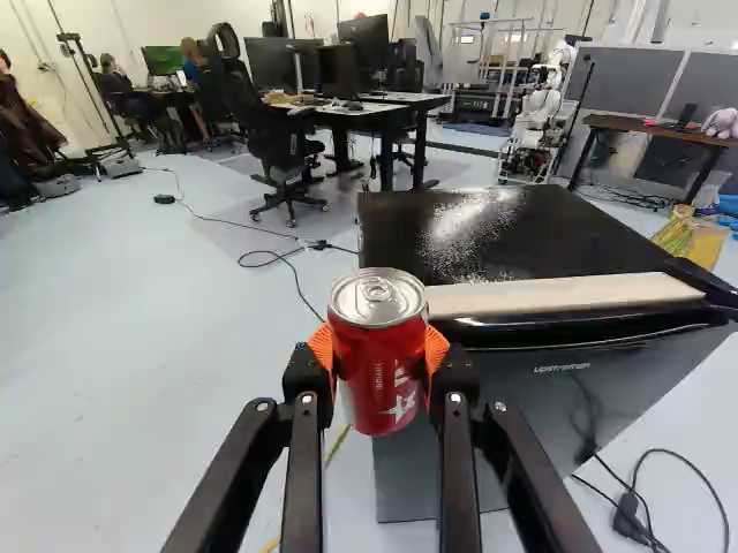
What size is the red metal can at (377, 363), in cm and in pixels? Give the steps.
Actual size ≈ 11.6 cm
Endpoints: (377, 267), (377, 434)
Size in the image = 434 - 267 = 167 px
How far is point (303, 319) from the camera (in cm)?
138.1
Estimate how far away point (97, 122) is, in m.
4.134
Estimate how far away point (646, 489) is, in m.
0.837
